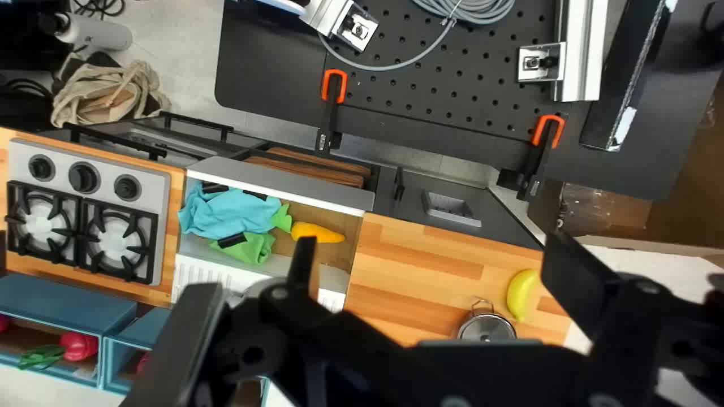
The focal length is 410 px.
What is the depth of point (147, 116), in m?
1.281
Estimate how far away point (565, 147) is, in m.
0.549
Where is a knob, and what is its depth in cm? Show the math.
Location: (83, 178)
Edge pixels: (69, 178), (97, 178)
Span in the image = 97 - 69 = 28 px
Actual span ≈ 5.0 cm
Distance = focal length * actual span / span in the image = 410 * 5.0 / 28 = 73.2 cm
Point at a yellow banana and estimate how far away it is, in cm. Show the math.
Location: (526, 278)
Edge pixels: (512, 314), (529, 269)
Span in the image = sqrt((529 - 512)^2 + (314 - 269)^2) = 48 px
Actual span ≈ 8.4 cm
Distance = focal length * actual span / span in the image = 410 * 8.4 / 48 = 71.8 cm
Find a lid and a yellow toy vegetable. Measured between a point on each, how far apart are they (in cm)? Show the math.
Lid: at (488, 328), depth ≈ 73.7 cm
Yellow toy vegetable: at (328, 236), depth ≈ 80.7 cm
Difference across the image ≈ 33.1 cm
Depth difference = 80.7 - 73.7 = 7.0 cm
Distance = sqrt(difference across the image^2 + depth difference^2) = sqrt(33.1^2 + 7.0^2) = 33.8 cm
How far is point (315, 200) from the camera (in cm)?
74.3
